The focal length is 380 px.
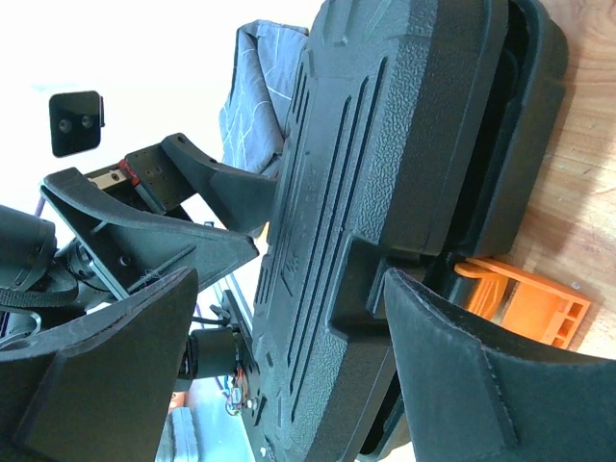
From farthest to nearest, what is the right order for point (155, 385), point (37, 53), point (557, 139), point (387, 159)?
1. point (37, 53)
2. point (557, 139)
3. point (387, 159)
4. point (155, 385)

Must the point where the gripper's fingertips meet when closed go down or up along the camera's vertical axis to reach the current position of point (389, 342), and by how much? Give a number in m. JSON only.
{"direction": "down", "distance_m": 0.027}

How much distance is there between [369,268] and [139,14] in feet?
1.911

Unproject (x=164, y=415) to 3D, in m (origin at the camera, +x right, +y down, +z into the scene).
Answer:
(-0.044, 0.058, 0.116)

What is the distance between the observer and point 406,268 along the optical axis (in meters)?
0.144

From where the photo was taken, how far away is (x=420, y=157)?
0.428 ft

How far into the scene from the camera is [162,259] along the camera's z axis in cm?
21.6

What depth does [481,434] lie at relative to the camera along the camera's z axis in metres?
0.069

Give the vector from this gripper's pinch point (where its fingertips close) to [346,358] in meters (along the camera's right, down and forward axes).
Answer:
(0.024, 0.034, 0.004)

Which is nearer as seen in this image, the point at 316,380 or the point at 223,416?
the point at 316,380

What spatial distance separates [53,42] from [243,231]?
462mm

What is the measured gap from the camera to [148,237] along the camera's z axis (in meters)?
0.212

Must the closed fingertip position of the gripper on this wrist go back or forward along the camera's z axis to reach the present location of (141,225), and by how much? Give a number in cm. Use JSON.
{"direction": "forward", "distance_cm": 5.6}

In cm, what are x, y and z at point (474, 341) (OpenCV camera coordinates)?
(3.5, 2.3, 7.7)

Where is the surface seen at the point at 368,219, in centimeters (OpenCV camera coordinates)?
(2.4, -0.3, 14.1)

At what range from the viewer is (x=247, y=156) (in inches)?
17.42

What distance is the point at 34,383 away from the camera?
0.198ft

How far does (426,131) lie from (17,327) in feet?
1.104

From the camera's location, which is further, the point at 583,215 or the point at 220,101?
the point at 220,101

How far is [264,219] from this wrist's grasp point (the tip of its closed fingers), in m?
0.152

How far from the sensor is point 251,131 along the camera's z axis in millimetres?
440

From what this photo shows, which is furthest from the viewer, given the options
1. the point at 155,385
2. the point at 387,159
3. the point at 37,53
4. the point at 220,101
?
the point at 220,101

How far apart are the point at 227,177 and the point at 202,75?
1.320 feet

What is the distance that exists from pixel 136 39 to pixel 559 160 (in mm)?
599

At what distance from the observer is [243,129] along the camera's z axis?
1.523 feet

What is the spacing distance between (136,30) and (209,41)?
10.7 centimetres

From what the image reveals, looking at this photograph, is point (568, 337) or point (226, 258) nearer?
point (568, 337)
